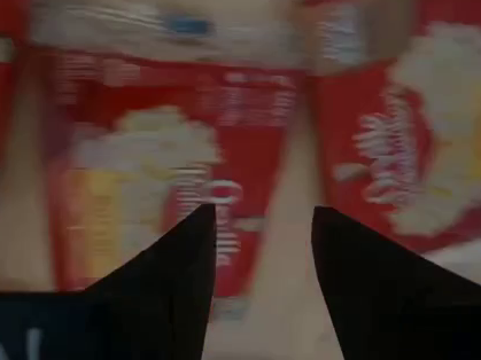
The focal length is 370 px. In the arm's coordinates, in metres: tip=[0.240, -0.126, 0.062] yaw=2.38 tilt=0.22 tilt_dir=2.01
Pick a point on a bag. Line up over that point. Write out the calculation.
Bag: pixel (150, 200)
Spot straight below the gripper: (227, 139)
Offset right in the picture ≈ -0.037 m
Offset up in the picture ≈ -0.026 m
Picture right, in the arm's axes = (cos(yaw), sin(yaw)) = (cos(2.38), sin(2.38)) = (-0.724, 0.690)
Picture up, in the arm's axes = (-sin(yaw), cos(yaw)) = (-0.690, -0.724)
Move = offset right × picture right + offset up × picture up = -0.037 × (-0.724, 0.690) + (-0.026) × (-0.690, -0.724) = (0.045, -0.007) m
Goal = tip + move = (0.240, -0.126) + (0.045, -0.007) = (0.285, -0.133) m
Length of the move = √(0.045² + (-0.007)²) = 0.046 m
Lined up already (within 0.02 m)? 0.046 ≥ 0.02, so no
